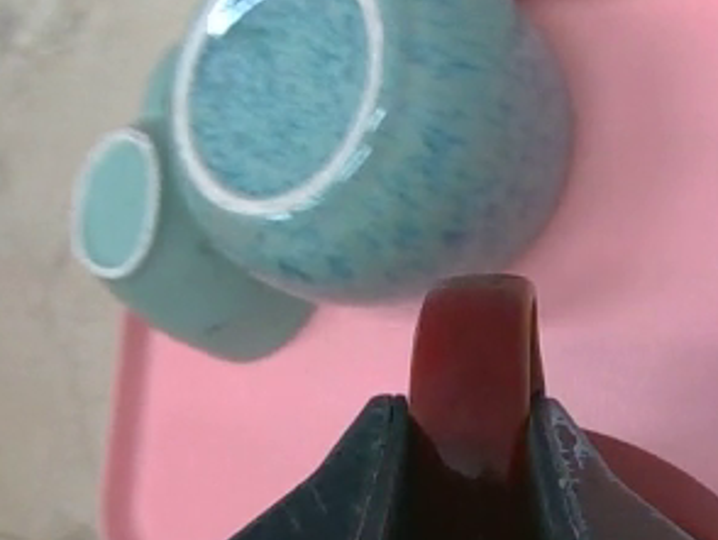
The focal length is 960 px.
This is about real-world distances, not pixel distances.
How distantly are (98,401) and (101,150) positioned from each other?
127mm

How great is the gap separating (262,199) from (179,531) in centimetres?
17.4

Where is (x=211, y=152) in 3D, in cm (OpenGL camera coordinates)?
(-3.9, 3.1, -26.4)

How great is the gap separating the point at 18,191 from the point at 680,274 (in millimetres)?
320

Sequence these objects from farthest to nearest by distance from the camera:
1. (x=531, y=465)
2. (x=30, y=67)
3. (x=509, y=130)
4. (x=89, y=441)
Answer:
(x=30, y=67) > (x=89, y=441) > (x=509, y=130) > (x=531, y=465)

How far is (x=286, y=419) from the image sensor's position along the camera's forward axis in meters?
0.35

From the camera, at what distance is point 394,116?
230 millimetres

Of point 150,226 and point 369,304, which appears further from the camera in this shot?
point 150,226

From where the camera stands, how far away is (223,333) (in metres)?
0.34

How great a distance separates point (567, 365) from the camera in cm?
28.2

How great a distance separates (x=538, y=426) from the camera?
123 mm

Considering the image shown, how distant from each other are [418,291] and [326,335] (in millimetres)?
82

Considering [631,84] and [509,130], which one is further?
[631,84]

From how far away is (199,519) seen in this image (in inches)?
14.38

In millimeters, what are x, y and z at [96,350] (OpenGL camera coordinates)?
(-109, -34, -418)

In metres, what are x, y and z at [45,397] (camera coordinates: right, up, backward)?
(-0.135, -0.055, -0.434)

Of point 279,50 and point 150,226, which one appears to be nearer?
point 279,50

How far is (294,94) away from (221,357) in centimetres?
13.2

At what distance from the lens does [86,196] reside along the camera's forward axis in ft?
1.09

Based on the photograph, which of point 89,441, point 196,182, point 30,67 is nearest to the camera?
point 196,182

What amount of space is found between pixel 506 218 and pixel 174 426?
0.594 ft

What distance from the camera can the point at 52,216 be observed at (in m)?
0.45

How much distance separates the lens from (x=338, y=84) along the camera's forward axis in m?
0.24
